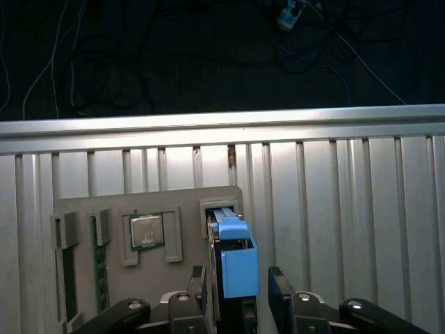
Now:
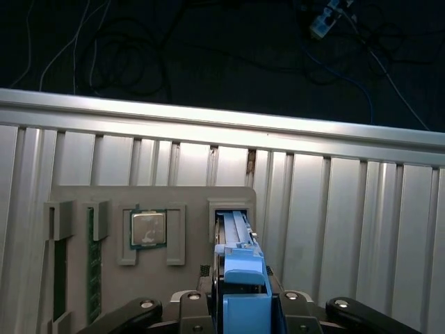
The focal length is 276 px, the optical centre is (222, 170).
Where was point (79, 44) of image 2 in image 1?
[56, 67]
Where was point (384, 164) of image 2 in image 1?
[351, 141]
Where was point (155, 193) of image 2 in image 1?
[149, 198]
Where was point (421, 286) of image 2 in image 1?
[399, 244]
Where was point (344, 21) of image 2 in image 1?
[309, 10]
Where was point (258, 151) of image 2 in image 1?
[236, 145]
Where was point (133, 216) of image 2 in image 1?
[132, 220]
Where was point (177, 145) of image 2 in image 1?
[163, 151]
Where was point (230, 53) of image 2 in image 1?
[204, 56]
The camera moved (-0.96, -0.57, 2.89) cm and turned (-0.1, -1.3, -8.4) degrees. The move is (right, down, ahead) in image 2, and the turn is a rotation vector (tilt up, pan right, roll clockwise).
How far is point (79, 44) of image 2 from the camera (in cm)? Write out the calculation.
Match in image 1: (56, 67)
Lens distortion: small
With the camera's turn undone = (56, 67) rotated by (0.1, 1.3, 8.4) degrees = (81, 45)
Parallax in x = 81 - 79 = 2 px, too small to triangulate
Depth: about 113.2 cm
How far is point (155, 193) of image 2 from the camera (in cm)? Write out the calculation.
Match in image 1: (149, 198)
Lens distortion: small
With the camera's turn undone = (149, 198) rotated by (0.1, 1.3, 8.4) degrees = (152, 187)
Parallax in y = 187 - 193 = -6 px, too small to triangulate
Depth: about 27.7 cm
